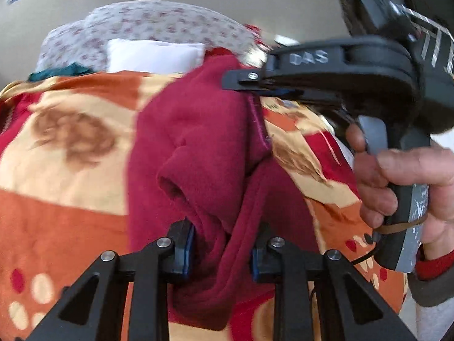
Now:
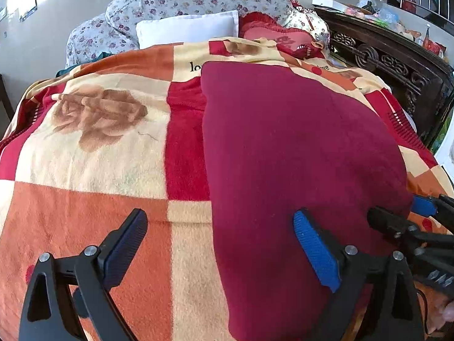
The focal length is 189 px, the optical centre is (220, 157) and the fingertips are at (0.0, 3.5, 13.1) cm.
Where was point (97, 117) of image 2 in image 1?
[75, 139]
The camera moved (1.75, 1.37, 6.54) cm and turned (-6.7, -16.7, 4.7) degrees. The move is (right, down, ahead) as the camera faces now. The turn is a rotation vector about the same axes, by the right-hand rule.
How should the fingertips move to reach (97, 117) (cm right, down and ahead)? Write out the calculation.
Match in image 1: (75, 139)
Lens distortion: too large to triangulate
Depth ≈ 22.3 cm
Right of the camera ≈ -17.5 cm
Down from the camera ≈ -5.6 cm
Offset = (right, down, depth) − fingertips = (-17.5, -5.6, 22.3) − (0.0, 3.5, 13.1) = (-17.5, -9.1, 9.2) cm
Is that point where the fingertips would close? no
